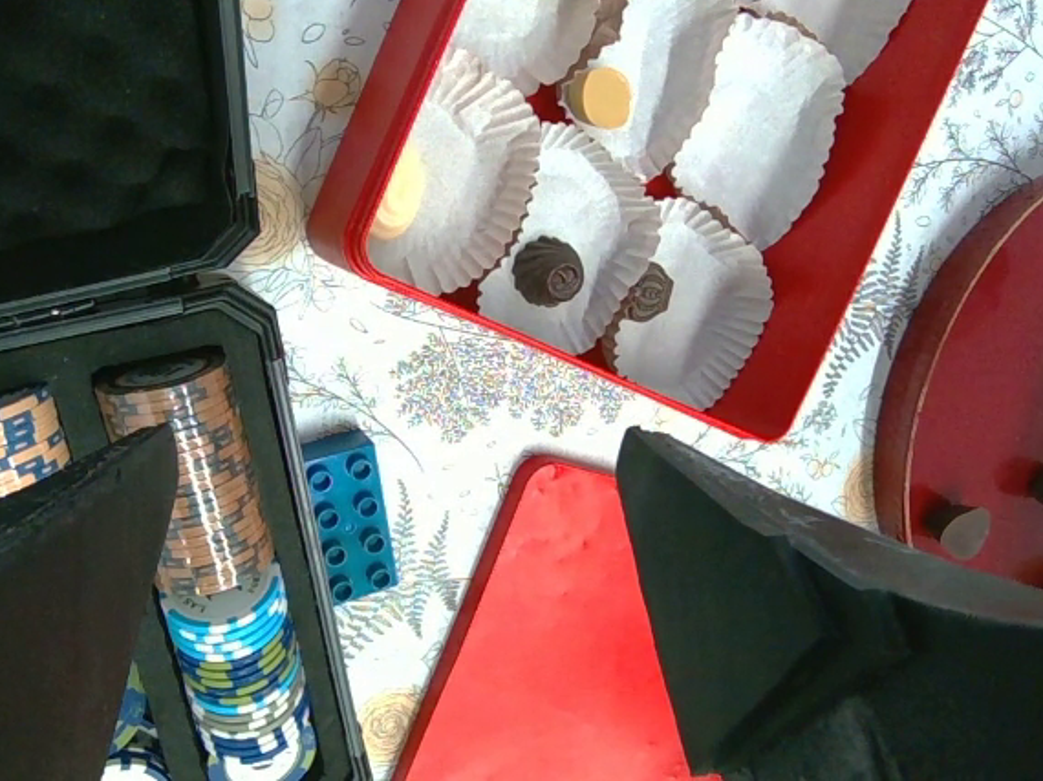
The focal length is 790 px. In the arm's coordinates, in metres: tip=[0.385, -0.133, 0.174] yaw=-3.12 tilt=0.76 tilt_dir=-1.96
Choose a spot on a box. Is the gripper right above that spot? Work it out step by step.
Box: pixel (813, 353)
Where the gripper would land: (281, 348)
Error right in the image ~ 0.215 m
Error up in the image ~ -0.016 m
Image right, in the arm's axes = (cos(yaw), sin(yaw)) = (cos(-3.12), sin(-3.12)) = (-1.000, -0.022)
Image up, in the arm's axes = (-sin(yaw), cos(yaw)) = (0.022, -1.000)
Move = error right * image right + error up * image up = 0.215 * (-1.000, -0.022) + (-0.016) * (0.022, -1.000) = (-0.215, 0.011) m
New position = tip + move = (0.385, -0.133) + (-0.215, 0.011) = (0.170, -0.122) m
Distance to move = sqrt((-0.215)**2 + 0.011**2) = 0.215 m
Lined up (within 0.02 m)? 0.215 >= 0.02, so no
